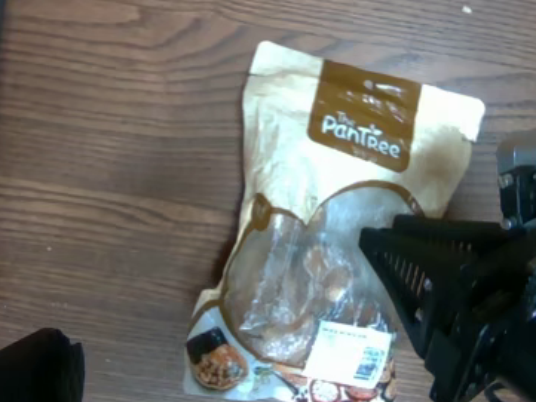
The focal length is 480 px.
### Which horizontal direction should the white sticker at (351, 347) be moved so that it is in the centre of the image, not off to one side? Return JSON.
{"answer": "left"}

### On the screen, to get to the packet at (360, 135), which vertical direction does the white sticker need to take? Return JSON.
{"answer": "up"}

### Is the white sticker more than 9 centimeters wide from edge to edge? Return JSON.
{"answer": false}

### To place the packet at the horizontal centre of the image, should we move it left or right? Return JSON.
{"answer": "left"}

